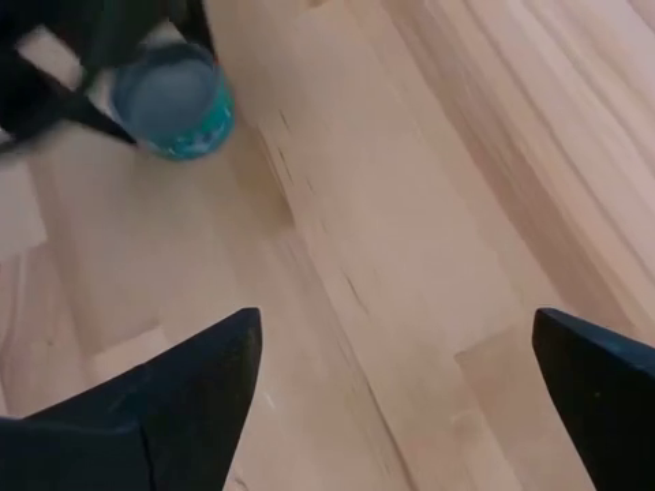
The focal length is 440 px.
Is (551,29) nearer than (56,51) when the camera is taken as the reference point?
Yes

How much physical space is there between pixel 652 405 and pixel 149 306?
24.5 cm

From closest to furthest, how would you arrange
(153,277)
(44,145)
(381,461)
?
(381,461) → (153,277) → (44,145)

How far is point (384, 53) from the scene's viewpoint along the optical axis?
0.931 feet

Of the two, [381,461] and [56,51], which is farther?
[56,51]

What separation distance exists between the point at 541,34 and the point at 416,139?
0.110 metres

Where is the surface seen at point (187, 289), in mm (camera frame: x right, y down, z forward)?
(-79, 25, 257)

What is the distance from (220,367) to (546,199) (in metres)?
0.222

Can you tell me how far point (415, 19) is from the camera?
0.946ft

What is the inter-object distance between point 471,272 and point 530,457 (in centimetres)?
9.7

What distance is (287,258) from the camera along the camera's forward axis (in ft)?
0.835

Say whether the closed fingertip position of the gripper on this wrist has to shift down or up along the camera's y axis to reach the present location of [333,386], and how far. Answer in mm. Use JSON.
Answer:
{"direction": "down", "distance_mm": 55}

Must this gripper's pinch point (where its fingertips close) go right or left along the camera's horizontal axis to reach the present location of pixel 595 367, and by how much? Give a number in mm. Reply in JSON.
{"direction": "right", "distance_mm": 31}

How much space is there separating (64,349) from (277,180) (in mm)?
152

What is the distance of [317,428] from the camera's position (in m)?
0.227

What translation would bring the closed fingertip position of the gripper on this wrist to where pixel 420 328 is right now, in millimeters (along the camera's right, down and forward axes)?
(31, 25, 126)

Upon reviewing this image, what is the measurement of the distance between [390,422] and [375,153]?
15.2cm

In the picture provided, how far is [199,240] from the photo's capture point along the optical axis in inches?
10.41

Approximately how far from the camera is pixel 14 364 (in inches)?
10.17

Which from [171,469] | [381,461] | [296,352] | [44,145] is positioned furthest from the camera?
[44,145]

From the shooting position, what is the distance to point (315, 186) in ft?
0.868

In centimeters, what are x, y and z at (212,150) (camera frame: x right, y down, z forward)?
(-7.0, -5.8, 27.9)

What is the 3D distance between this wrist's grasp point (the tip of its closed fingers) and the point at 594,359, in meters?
0.042

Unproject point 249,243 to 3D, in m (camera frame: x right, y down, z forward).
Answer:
(-0.045, -0.001, 0.260)

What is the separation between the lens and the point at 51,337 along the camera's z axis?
26.0 centimetres

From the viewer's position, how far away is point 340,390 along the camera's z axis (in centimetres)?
23.1

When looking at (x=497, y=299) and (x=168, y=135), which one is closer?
(x=497, y=299)
